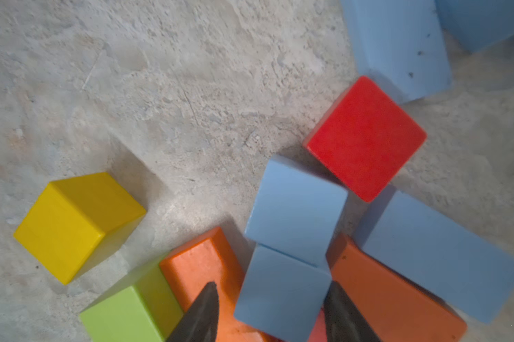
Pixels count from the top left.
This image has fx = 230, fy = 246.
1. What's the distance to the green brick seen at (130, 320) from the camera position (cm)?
About 10.0 cm
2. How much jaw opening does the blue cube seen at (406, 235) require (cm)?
About 3.0 cm
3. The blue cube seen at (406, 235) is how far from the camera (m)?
About 0.102 m
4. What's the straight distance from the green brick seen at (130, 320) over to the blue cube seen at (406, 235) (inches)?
About 4.9 in
